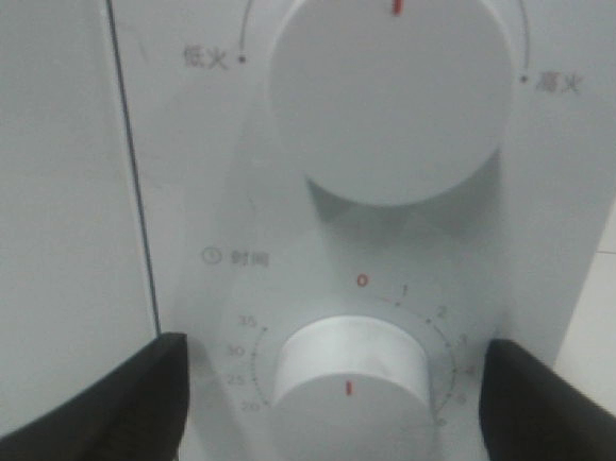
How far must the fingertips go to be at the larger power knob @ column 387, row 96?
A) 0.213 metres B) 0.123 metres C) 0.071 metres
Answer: C)
